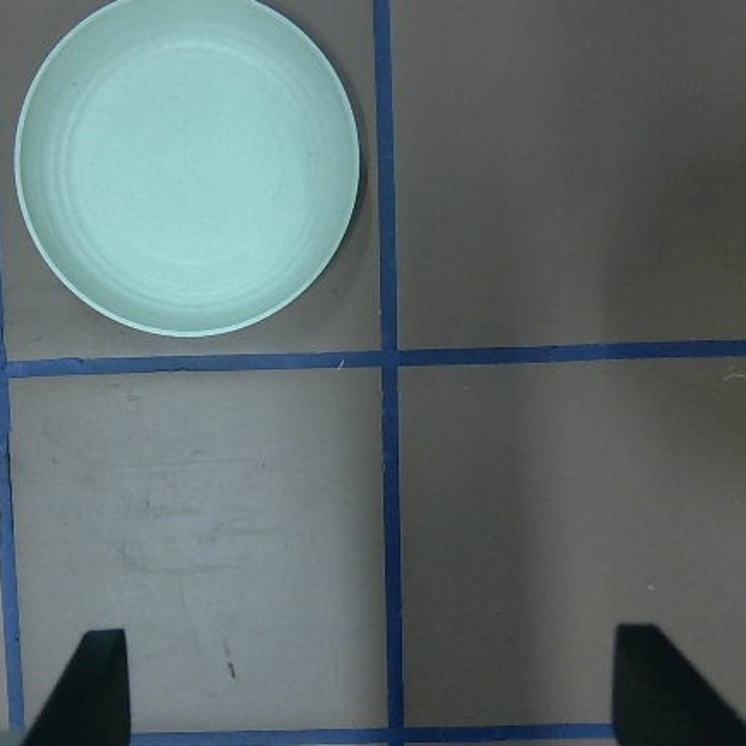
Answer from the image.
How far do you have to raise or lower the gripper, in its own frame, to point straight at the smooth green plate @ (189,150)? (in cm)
Go 15.0cm up.
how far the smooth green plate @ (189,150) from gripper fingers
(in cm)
Around 37.8cm to the smooth green plate.
